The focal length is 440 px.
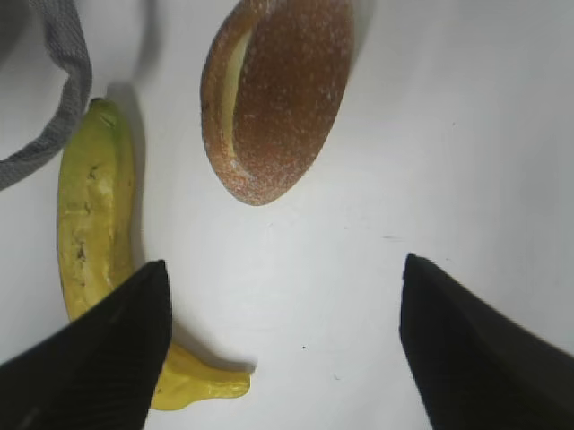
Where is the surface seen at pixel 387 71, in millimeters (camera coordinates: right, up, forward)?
(55, 71, 247)

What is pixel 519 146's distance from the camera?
0.805 ft

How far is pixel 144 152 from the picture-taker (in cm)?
27.5

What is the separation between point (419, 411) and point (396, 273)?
3.76 inches

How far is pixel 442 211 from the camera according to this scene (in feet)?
0.847

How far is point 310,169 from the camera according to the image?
26.3cm

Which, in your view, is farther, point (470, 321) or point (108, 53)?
point (108, 53)

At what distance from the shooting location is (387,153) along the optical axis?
0.256m

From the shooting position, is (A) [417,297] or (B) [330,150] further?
(B) [330,150]

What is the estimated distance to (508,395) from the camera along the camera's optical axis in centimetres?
6.9

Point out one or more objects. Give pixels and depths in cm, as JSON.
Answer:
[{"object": "bread", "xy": [277, 93], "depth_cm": 20.0}, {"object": "banana", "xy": [94, 223], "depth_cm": 25.4}]

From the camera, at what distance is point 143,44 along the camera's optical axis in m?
0.262

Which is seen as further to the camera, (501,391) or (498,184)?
(498,184)

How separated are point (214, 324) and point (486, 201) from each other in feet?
0.612

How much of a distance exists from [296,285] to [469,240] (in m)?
0.108

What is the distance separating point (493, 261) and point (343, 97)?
5.12 inches

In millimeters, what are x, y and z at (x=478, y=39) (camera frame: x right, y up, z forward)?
(101, 85, 238)

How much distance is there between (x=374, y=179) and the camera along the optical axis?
260 millimetres
